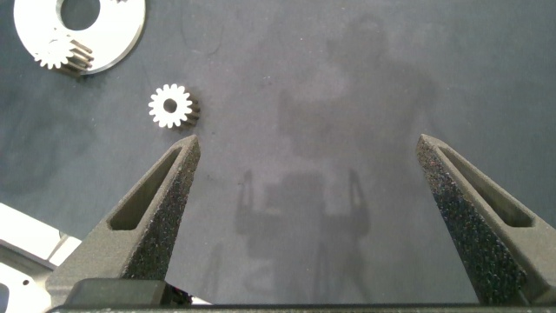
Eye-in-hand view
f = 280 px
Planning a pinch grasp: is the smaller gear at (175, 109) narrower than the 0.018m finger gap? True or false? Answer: False
